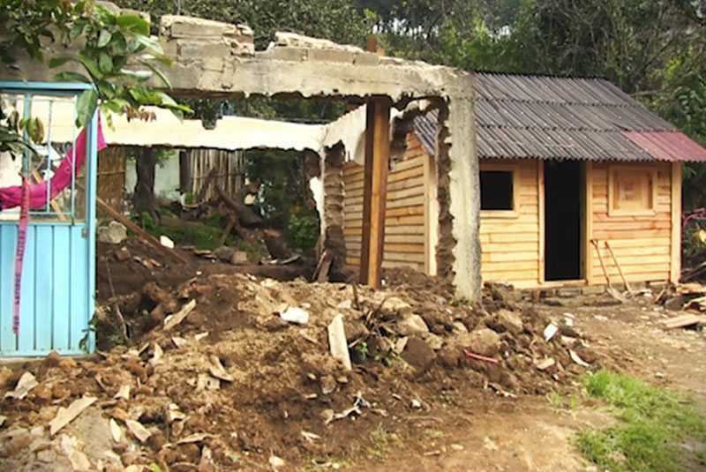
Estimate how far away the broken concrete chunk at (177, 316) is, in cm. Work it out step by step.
Edges: (162, 327), (196, 303)
Physical span ≈ 37.5 cm
Apparent span = sqrt((196 - 162)^2 + (327 - 303)^2) = 42 px
Focal length ≈ 700 px
Distance = focal length * physical span / apparent span = 700 * 37.5 / 42 = 625.0 cm
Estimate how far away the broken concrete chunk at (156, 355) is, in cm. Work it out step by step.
Edges: (158, 344), (153, 366)
Physical span ≈ 18.7 cm
Apparent span = sqrt((158 - 153)^2 + (366 - 344)^2) = 23 px
Distance = focal length * physical span / apparent span = 700 * 18.7 / 23 = 569.1 cm
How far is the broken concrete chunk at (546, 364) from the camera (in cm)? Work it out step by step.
Edges: (535, 366), (555, 361)
Physical span ≈ 21.2 cm
Apparent span = sqrt((555 - 535)^2 + (366 - 361)^2) = 21 px
Distance = focal length * physical span / apparent span = 700 * 21.2 / 21 = 706.7 cm
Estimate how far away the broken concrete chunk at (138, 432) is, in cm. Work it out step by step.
Edges: (125, 419), (147, 439)
Physical span ≈ 20.8 cm
Apparent span = sqrt((147 - 125)^2 + (439 - 419)^2) = 30 px
Distance = focal length * physical span / apparent span = 700 * 20.8 / 30 = 485.3 cm
